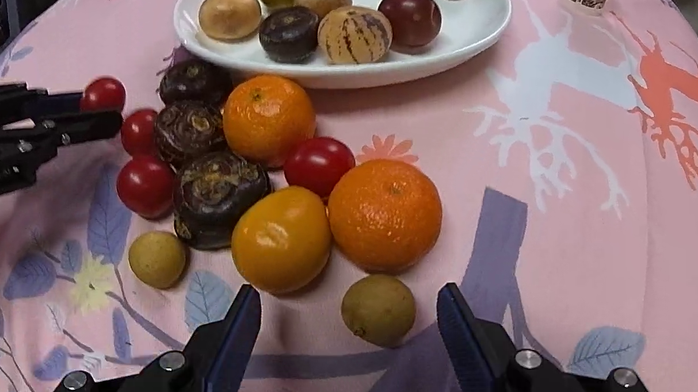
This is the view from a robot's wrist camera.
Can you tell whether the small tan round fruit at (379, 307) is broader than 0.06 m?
No.
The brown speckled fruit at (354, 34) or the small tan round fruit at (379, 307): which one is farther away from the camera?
brown speckled fruit
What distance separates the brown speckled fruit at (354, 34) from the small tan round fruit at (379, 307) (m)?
0.14
